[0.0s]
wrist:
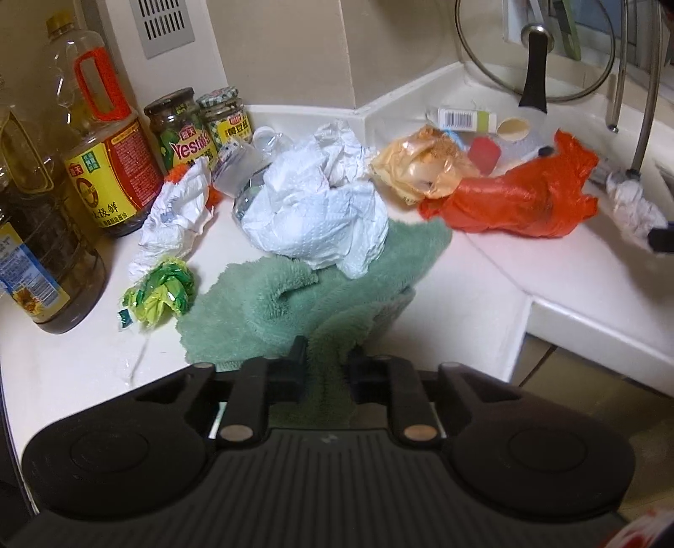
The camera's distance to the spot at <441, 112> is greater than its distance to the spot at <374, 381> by 8.2 in.
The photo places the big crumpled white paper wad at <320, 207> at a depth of 7.4 in.
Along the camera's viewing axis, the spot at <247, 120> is 15.0 in out.
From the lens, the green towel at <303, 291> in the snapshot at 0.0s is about 7.7 in away.
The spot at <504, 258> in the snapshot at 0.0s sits 8.5 in from the camera.
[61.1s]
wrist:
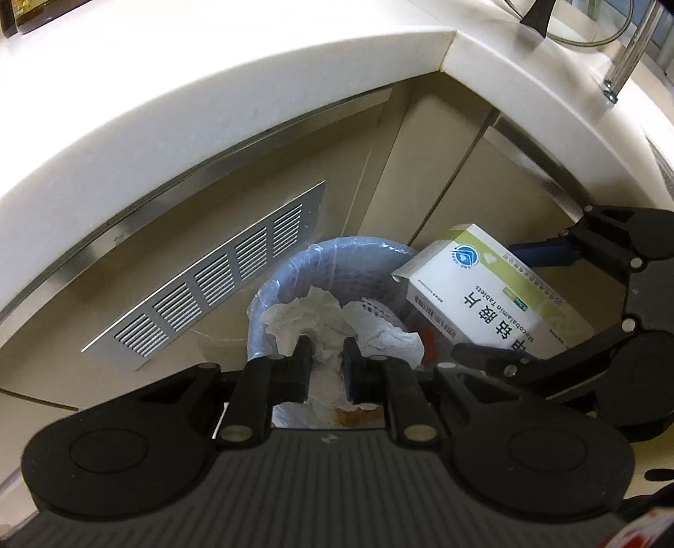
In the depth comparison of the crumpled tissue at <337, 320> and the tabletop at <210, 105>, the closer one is the tabletop.
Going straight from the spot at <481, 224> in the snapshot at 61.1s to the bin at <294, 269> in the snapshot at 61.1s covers 7.6 in.
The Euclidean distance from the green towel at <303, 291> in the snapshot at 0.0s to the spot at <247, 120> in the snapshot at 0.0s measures 11.7 in.
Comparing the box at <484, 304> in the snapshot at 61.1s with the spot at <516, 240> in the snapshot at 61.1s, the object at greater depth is the spot at <516, 240> in the snapshot at 61.1s.
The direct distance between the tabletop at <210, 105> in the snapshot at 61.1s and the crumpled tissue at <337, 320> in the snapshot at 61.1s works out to 4.5 in.
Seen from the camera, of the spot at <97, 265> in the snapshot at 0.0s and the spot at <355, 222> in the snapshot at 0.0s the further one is the spot at <97, 265> in the snapshot at 0.0s.
